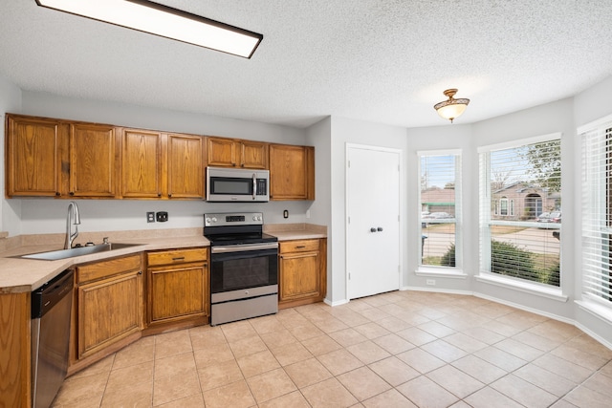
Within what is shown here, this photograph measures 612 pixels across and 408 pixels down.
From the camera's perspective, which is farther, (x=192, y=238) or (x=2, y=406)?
(x=192, y=238)

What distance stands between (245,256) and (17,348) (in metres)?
1.94

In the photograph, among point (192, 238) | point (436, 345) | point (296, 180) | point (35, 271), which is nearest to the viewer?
point (35, 271)

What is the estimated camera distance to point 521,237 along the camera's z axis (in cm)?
363

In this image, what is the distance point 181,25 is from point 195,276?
2338mm

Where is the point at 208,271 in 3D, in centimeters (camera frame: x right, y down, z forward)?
(-108, 75, 311)

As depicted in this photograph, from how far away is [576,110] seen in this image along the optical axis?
3031mm

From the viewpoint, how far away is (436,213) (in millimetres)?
4281

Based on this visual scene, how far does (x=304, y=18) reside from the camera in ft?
5.79

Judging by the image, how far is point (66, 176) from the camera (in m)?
2.77

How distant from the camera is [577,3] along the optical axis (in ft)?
5.31

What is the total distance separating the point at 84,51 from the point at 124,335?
95.6 inches

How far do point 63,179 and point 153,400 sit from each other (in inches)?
88.4

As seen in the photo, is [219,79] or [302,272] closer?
[219,79]

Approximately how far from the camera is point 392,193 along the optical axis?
4215mm

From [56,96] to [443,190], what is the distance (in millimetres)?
4997

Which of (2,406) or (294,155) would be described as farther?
(294,155)

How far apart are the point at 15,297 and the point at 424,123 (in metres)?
4.52

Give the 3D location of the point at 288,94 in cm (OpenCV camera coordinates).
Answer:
(-19, -117, 299)

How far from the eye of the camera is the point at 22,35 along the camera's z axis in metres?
1.93

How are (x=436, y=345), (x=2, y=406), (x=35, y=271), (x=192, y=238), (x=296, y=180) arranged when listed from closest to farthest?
(x=2, y=406) < (x=35, y=271) < (x=436, y=345) < (x=192, y=238) < (x=296, y=180)

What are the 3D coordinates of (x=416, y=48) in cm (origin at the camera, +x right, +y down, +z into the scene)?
(82, -116, 209)

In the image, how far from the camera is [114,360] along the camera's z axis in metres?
2.41
